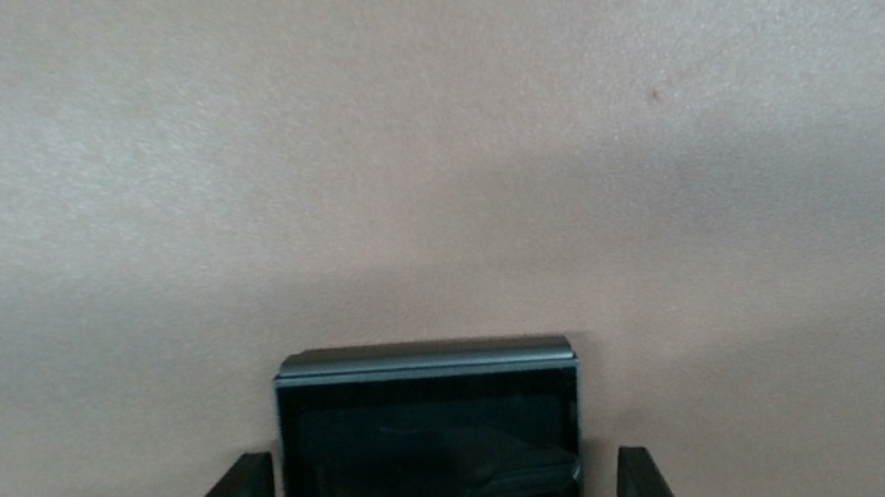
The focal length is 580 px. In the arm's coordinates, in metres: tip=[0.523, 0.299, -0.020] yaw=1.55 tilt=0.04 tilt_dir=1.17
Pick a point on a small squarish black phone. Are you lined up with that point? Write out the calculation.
Small squarish black phone: at (430, 443)
Spot straight below the gripper: (448, 460)
Offset right in the image ≈ -0.003 m
Offset up in the image ≈ 0.017 m
Image right, in the arm's axes = (cos(yaw), sin(yaw)) = (cos(1.55), sin(1.55)) = (0.021, 1.000)
Image up, in the arm's axes = (-sin(yaw), cos(yaw)) = (-1.000, 0.021)
Move = offset right × image right + offset up × image up = -0.003 × (0.021, 1.000) + 0.017 × (-1.000, 0.021) = (-0.017, -0.003) m
Target = tip + move = (0.523, 0.299) + (-0.017, -0.003) = (0.506, 0.296) m
Distance to move = √((-0.017)² + (-0.003)²) = 0.017 m
Lined up (within 0.02 m)? 0.017 < 0.02, so yes
